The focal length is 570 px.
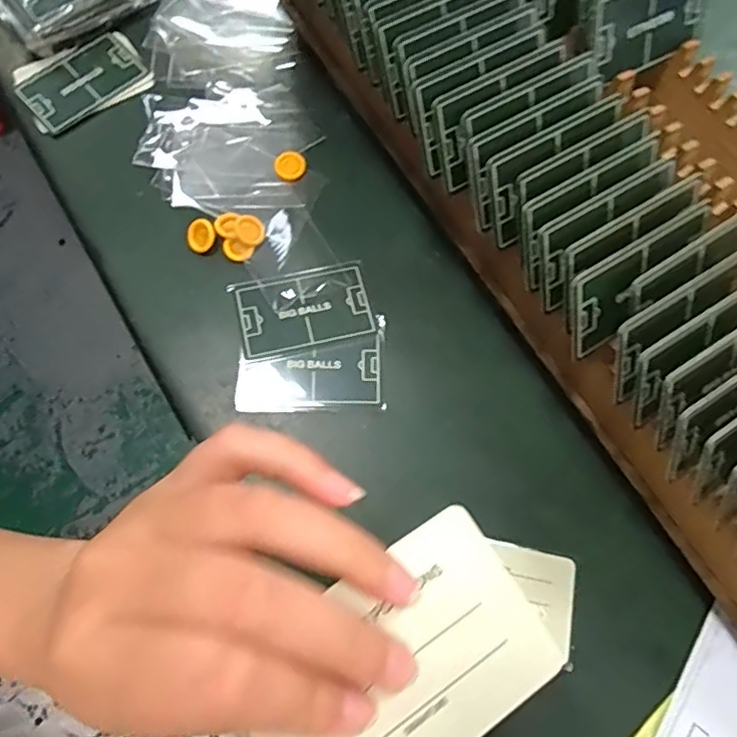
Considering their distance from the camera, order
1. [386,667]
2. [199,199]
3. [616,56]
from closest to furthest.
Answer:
[386,667]
[616,56]
[199,199]

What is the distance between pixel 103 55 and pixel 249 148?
13.7 centimetres

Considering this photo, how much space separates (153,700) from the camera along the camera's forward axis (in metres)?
0.129

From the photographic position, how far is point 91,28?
0.405 m

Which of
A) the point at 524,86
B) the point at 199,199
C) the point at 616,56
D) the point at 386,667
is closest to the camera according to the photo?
the point at 386,667

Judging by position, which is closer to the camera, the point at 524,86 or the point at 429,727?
the point at 429,727

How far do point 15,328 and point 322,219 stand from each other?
3.318ft

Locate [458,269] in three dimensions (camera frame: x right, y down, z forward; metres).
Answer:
(0.058, -0.065, 0.369)

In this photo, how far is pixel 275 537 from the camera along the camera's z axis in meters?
0.148

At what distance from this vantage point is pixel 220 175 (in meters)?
0.384

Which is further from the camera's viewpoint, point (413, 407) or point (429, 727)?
point (413, 407)

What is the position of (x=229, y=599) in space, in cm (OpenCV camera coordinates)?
(-3.3, 5.5, 13.7)

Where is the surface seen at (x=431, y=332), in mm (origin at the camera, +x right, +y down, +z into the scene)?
(39, -23, 358)

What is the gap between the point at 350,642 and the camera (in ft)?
0.486

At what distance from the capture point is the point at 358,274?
36.7cm

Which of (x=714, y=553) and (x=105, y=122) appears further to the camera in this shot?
(x=105, y=122)

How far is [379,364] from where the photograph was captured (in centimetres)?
34.9

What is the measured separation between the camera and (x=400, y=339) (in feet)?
1.167

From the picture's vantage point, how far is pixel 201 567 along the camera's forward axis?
0.144 m

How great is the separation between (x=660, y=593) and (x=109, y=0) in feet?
1.748

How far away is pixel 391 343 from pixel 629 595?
195 millimetres

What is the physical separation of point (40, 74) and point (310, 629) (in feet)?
1.441

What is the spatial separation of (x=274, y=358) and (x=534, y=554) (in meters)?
0.188
